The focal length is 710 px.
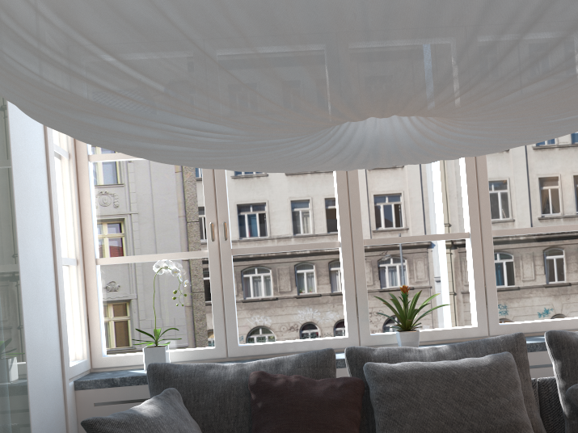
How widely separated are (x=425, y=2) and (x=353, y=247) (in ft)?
9.57

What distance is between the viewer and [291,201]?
59.9 meters

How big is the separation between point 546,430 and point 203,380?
1548 mm

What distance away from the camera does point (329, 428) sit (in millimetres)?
2775

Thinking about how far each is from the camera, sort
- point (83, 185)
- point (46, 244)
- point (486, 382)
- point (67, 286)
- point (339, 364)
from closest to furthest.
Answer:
point (486, 382) < point (46, 244) < point (339, 364) < point (83, 185) < point (67, 286)

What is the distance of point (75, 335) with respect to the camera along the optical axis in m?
17.9

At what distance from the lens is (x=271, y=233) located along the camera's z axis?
60.1 metres

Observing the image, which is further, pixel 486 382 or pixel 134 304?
pixel 134 304

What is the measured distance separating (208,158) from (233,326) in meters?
2.29

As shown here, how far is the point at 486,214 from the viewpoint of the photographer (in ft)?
12.3

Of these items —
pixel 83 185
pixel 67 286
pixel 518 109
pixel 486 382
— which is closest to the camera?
pixel 518 109

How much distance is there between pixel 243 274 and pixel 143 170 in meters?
12.2

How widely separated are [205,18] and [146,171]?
2424 inches

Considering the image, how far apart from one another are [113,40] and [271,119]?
293 millimetres

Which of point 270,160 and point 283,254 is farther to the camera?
point 283,254

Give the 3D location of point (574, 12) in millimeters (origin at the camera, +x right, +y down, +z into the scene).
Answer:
(349, -248, 885)

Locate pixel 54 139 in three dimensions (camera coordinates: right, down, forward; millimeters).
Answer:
(-9596, -3124, 30071)

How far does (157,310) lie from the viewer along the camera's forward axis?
60.0 meters

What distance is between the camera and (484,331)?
3700 mm

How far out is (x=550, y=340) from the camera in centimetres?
313

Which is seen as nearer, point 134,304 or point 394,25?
point 394,25

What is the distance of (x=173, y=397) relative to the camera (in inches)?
114

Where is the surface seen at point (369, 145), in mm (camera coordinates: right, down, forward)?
(173, -150, 1540)
